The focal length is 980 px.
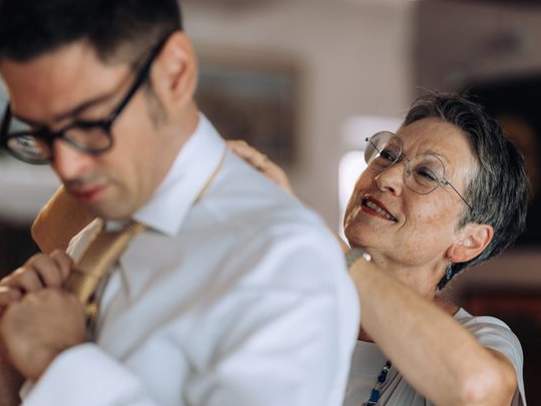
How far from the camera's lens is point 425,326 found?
1760 millimetres

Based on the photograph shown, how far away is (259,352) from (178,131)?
12.9 inches

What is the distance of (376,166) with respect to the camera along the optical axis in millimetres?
2333

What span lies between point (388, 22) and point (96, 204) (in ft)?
27.5

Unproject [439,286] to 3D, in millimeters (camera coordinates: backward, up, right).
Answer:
(-2426, -207, 418)

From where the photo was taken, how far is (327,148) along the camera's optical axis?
9112mm

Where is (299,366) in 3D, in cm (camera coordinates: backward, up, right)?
(-113, -19, 3)

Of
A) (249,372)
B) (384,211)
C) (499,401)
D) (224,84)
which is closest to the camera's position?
(249,372)

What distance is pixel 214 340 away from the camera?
3.80 ft

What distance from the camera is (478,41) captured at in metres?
7.65

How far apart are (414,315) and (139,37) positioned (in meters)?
0.81

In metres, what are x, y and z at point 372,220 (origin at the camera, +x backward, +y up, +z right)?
(-2.21, -0.04, 0.23)

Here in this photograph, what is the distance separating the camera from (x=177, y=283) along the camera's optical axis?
123cm

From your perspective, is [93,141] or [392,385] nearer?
[93,141]

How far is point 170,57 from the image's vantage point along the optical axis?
3.99ft

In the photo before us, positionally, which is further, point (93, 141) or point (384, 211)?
point (384, 211)

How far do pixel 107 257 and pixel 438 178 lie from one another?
3.70ft

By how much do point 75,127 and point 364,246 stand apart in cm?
114

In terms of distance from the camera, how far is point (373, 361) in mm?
2274

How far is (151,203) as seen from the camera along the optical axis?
50.1 inches

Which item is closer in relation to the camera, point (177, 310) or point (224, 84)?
point (177, 310)

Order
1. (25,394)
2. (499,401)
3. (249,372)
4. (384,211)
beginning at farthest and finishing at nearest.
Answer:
(384,211) > (499,401) > (25,394) > (249,372)

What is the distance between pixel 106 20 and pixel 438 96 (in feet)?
4.56
